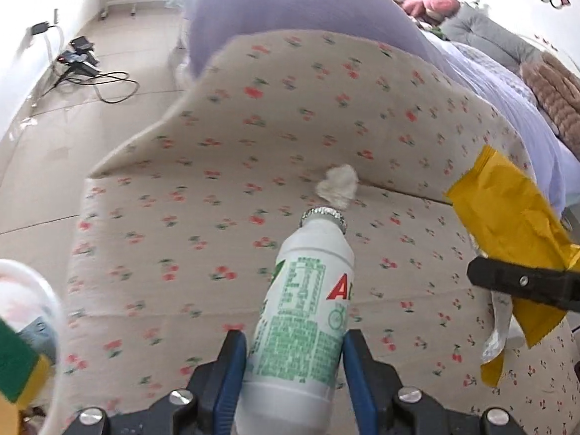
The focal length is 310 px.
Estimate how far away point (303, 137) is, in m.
0.266
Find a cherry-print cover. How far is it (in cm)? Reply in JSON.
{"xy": [226, 208], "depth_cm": 26.4}
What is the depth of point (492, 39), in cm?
132.4
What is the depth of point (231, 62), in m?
0.212
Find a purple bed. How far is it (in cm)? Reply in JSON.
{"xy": [306, 3], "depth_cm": 20.3}
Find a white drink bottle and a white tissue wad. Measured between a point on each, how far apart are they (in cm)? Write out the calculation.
White drink bottle: at (301, 327), depth ~ 11.4 cm
White tissue wad: at (337, 182), depth ~ 29.3 cm
Gap across the image ~ 11.0 cm
Depth gap = 29.3 - 11.4 = 17.9 cm
Total distance = sqrt(gap across the image**2 + depth gap**2) = sqrt(11.0**2 + 17.9**2) = 21.0 cm
